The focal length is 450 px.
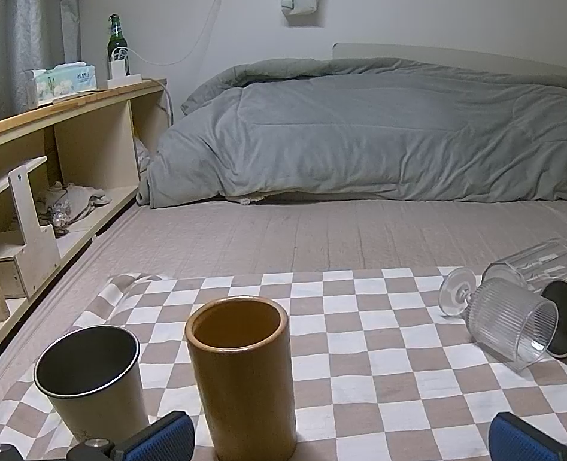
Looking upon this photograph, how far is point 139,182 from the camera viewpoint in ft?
3.982

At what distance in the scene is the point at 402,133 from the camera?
1130 mm

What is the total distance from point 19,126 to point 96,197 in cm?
43.4

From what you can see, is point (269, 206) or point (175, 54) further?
point (175, 54)

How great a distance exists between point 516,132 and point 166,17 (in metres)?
1.162

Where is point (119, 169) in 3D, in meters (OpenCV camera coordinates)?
(-0.462, -0.183, 1.198)

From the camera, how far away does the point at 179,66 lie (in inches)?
55.95

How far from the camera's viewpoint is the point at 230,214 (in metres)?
1.057

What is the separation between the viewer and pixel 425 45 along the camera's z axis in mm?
1362

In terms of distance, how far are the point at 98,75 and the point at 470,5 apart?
4.211 feet

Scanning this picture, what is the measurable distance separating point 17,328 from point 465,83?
52.81 inches

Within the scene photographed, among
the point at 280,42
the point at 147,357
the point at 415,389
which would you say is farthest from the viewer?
the point at 280,42

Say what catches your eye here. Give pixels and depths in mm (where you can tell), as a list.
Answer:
- steel cup [94, 387]
- orange tumbler [242, 381]: 270 mm

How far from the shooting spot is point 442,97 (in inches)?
48.48

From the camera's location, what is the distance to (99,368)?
1.052 feet

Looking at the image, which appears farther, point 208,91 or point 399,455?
point 208,91

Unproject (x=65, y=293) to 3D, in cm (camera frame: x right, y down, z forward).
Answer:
(-37.7, 9.3, 70.0)

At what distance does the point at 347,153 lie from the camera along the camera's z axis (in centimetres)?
110.8
